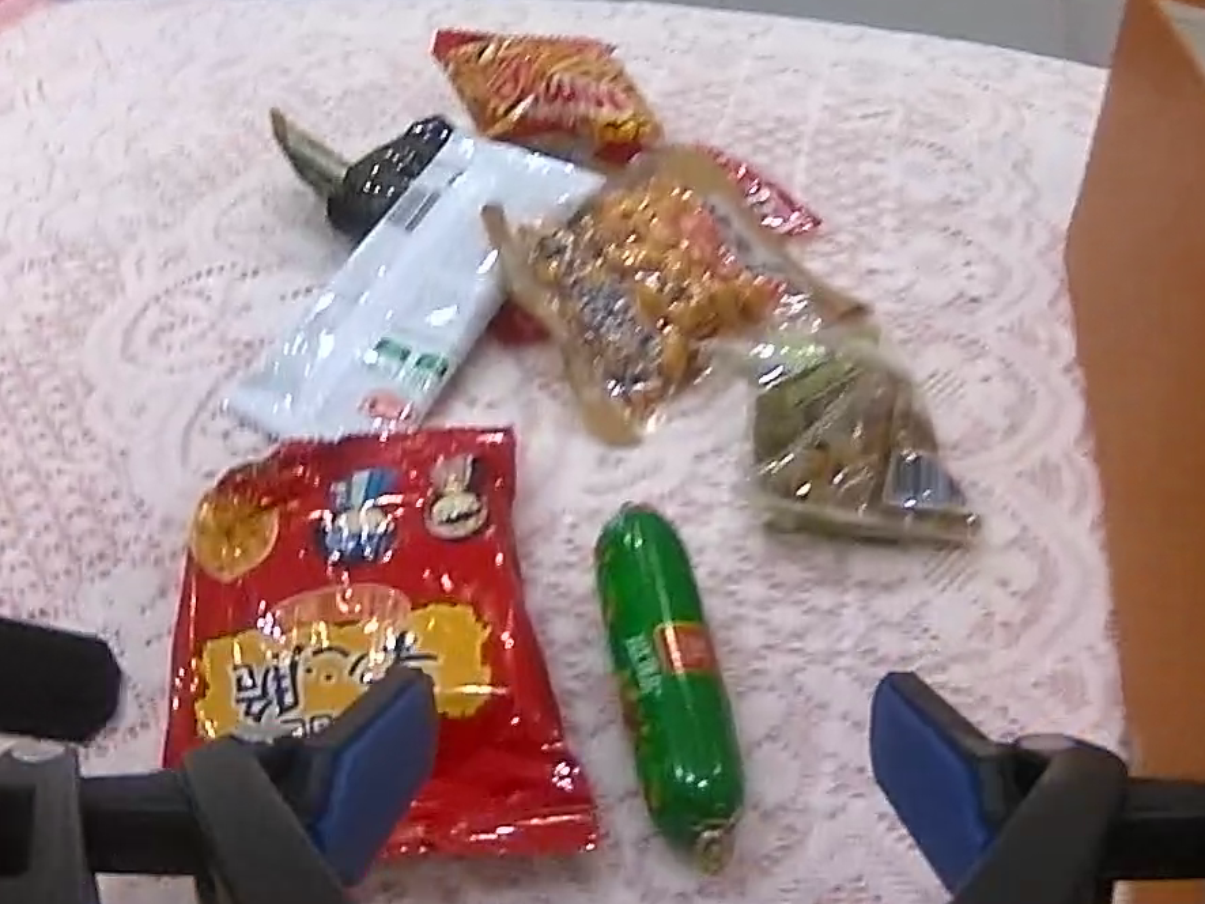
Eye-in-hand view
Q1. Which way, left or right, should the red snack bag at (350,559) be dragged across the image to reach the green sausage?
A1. right

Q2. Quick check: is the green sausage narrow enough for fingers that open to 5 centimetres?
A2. yep

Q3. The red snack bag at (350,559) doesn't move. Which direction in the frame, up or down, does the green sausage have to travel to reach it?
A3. up

